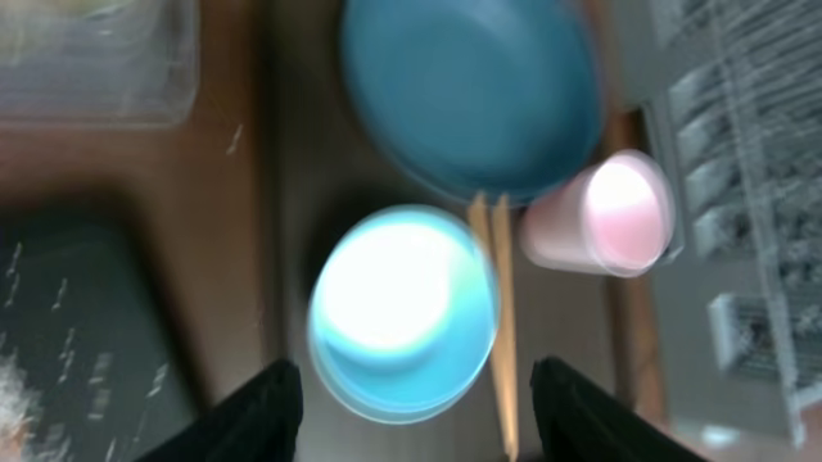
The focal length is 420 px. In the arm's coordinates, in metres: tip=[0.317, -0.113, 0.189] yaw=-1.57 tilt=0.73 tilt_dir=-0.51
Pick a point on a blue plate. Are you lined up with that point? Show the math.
Blue plate: pixel (472, 77)
Spot straight below the gripper: (291, 327)
Gap right in the image ≈ 0.131 m
Gap up in the image ≈ 0.199 m
Image right, in the arm's axes = (cos(yaw), sin(yaw)) = (cos(-1.57), sin(-1.57)) = (0.001, -1.000)
Image up, in the arm's axes = (-sin(yaw), cos(yaw)) = (1.000, 0.001)
Move = gap right × image right + gap up × image up = 0.131 × (0.001, -1.000) + 0.199 × (1.000, 0.001) = (0.199, -0.131) m
Goal = tip + move = (0.317, -0.113) + (0.199, -0.131) = (0.516, -0.244) m
Length of the move = √(0.199² + (-0.131)²) = 0.238 m
Lined up (within 0.02 m)? 0.238 ≥ 0.02, so no
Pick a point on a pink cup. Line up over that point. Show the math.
Pink cup: pixel (597, 226)
Spot straight below the gripper: (291, 327)
Gap right in the image ≈ 0.176 m
Gap up in the image ≈ 0.066 m
Image right, in the arm's axes = (cos(yaw), sin(yaw)) = (cos(-1.57), sin(-1.57)) = (0.001, -1.000)
Image up, in the arm's axes = (-sin(yaw), cos(yaw)) = (1.000, 0.001)
Move = gap right × image right + gap up × image up = 0.176 × (0.001, -1.000) + 0.066 × (1.000, 0.001) = (0.066, -0.176) m
Goal = tip + move = (0.317, -0.113) + (0.066, -0.176) = (0.383, -0.289) m
Length of the move = √(0.066² + (-0.176)²) = 0.188 m
Already lined up (within 0.02 m)? 0.188 ≥ 0.02, so no
